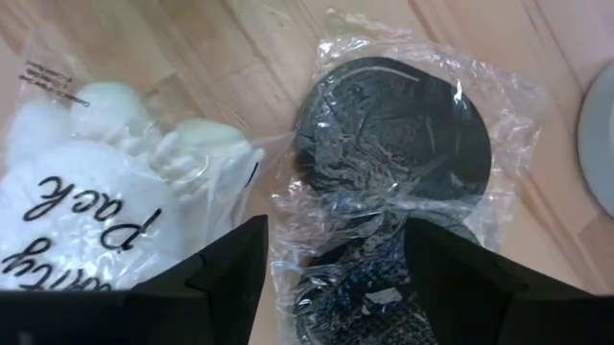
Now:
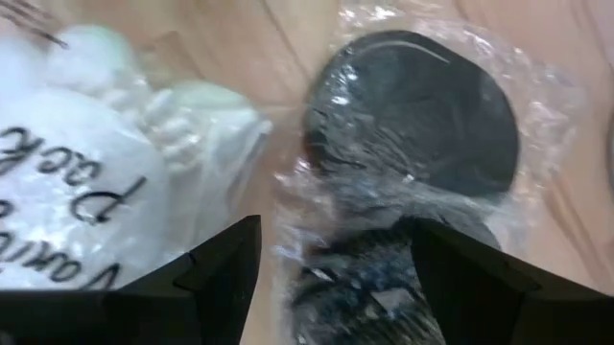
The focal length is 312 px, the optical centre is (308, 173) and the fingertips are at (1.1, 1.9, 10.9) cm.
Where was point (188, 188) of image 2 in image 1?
[196, 214]
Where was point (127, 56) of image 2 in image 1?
[138, 107]
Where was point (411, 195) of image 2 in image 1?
[393, 204]
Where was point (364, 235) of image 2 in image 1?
[354, 243]
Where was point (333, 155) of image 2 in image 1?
[322, 174]
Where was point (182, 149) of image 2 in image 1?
[189, 182]
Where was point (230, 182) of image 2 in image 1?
[232, 206]
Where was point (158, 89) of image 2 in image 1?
[165, 133]
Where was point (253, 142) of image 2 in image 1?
[249, 170]
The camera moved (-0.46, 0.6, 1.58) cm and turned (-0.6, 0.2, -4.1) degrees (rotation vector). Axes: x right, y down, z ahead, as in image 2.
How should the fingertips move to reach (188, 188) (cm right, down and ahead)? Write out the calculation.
In image 1: (196, 214)
Lens distortion: small
Corrected for the turn = (196, 214) rotated by (0.6, -0.2, 4.1) degrees = (192, 203)
Disparity in y = 203 - 188 = 15 px
Pixels from centre = 203 - 173 = 30 px
Depth = (focal length · move down - pixels from centre · move ahead) / disparity = (312 · 0.6 - 30 · 1.58) / 15 = (187.2 - 47.4) / 15 = 139.8 / 15 = 9.3 cm
Right of the camera = (x - centre x) · depth / focal length = (188 - 308) · 9.3 / 312 = -3.6 cm
Down from the camera = (y - centre y) · depth / focal length = (188 - 173) · 9.3 / 312 = 0.4 cm
Offset = (right, down, depth) - fingertips = (-3.6, 0.4, 9.3) - (1.1, 1.9, 10.9) = (-4.7, -1.5, -1.6) cm
Between the fingers? no
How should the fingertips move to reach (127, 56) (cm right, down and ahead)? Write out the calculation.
In image 1: (138, 107)
Lens distortion: small
Corrected for the turn = (138, 107) rotated by (0.6, -0.2, 4.1) degrees = (141, 91)
Disparity in y = 91 - 56 = 35 px
Pixels from centre = 91 - 173 = -82 px
Depth = (focal length · move down - pixels from centre · move ahead) / disparity = (312 · 0.6 - (-82) · 1.58) / 35 = (187.2 - (-129.56)) / 35 = 316.76 / 35 = 9.1 cm
Right of the camera = (x - centre x) · depth / focal length = (127 - 308) · 9.1 / 312 = -5.3 cm
Down from the camera = (y - centre y) · depth / focal length = (56 - 173) · 9.1 / 312 = -3.4 cm
Offset = (right, down, depth) - fingertips = (-5.3, -3.4, 9.1) - (1.1, 1.9, 10.9) = (-6.4, -5.3, -1.8) cm
Between the fingers? no
